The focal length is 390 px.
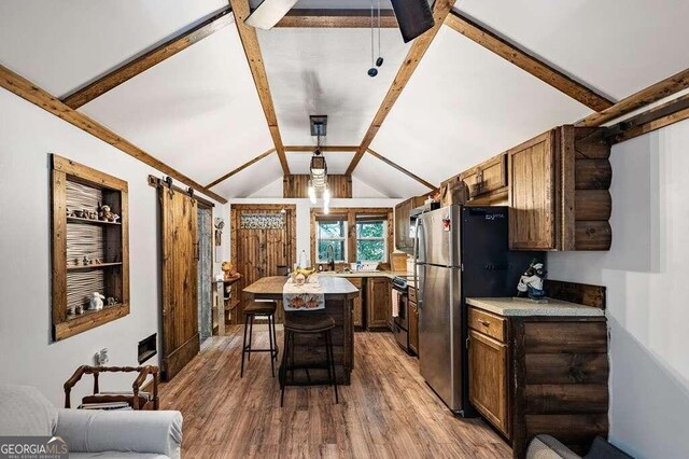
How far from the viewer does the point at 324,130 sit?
4.37 m

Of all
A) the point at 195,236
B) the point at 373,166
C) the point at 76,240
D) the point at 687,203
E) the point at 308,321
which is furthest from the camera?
the point at 373,166

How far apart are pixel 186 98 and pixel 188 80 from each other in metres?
0.27

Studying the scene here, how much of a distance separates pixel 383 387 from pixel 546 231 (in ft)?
7.17

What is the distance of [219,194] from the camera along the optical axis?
21.0 ft

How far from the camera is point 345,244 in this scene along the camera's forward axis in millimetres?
7219

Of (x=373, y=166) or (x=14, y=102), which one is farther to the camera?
(x=373, y=166)

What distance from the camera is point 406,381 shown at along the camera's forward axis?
3980 mm

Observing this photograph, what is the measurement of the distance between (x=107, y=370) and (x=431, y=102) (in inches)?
125

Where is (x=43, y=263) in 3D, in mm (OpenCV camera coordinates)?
(-1790, 202, 2303)

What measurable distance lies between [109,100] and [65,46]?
608 mm

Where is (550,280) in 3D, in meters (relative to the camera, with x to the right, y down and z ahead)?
(1.68, 0.42, 3.15)

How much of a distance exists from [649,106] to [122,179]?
3.81 metres

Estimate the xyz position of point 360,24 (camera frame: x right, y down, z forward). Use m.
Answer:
(0.10, -1.29, 2.43)

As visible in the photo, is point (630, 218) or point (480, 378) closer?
point (630, 218)

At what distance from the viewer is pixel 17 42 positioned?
6.03 ft

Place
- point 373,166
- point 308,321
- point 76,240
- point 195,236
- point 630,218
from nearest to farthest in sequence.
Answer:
point 630,218 < point 76,240 < point 308,321 < point 195,236 < point 373,166

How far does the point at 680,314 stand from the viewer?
2.07 m

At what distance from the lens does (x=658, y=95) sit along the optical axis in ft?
6.95

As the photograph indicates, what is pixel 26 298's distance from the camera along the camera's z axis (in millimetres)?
2148

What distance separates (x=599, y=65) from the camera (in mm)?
2176

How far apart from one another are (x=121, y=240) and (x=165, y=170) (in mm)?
1175

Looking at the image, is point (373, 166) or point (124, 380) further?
point (373, 166)
